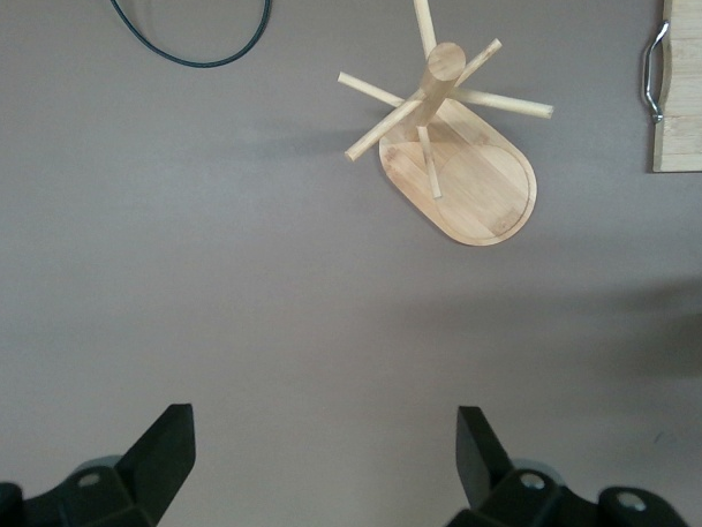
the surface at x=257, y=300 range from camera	61.0 cm.
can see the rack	Yes.
